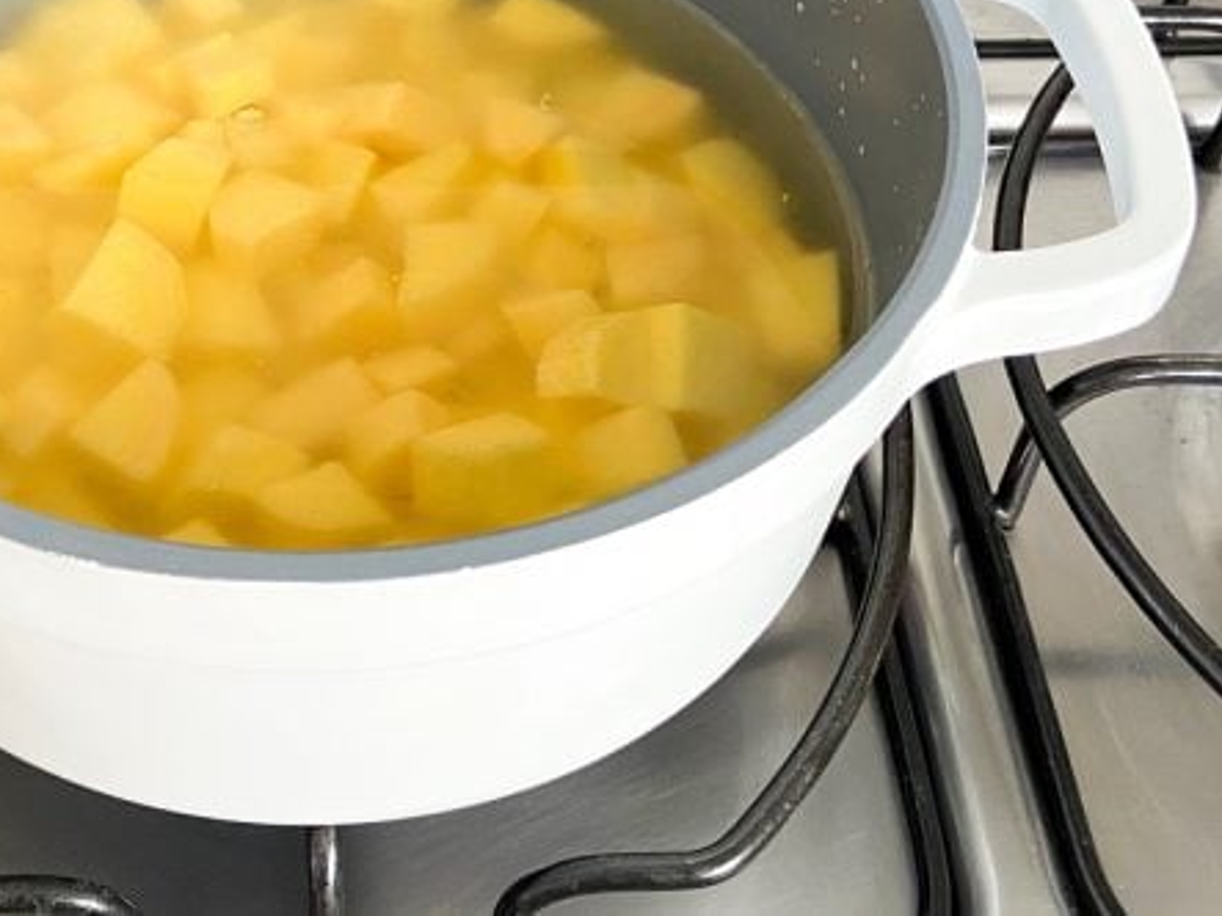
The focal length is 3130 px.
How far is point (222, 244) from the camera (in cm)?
66.2
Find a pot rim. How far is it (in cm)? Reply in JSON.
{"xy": [315, 561], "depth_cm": 50.3}
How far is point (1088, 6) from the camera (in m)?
0.592
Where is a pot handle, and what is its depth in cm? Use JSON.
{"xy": [1121, 133], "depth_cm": 57.2}
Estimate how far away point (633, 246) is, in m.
0.660
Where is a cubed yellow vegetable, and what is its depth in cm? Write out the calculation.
Location: (655, 360)
Opposite edges: (539, 357), (757, 365)
Size in the image = √((757 - 539)² + (365 - 357)²) = 218 px
Actual size ≈ 4.4 cm
Distance = focal length · actual size / size in the image = 3130 · 4.4 / 218 = 63.2 cm
